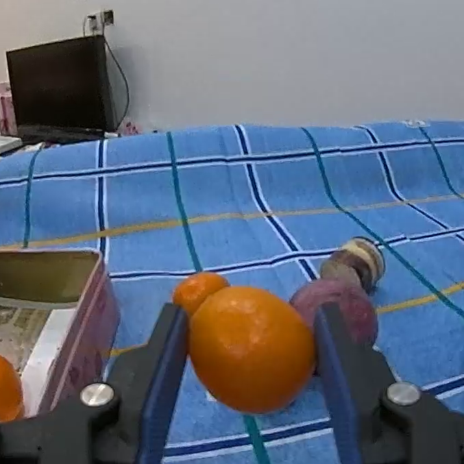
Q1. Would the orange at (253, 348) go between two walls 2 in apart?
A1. Yes

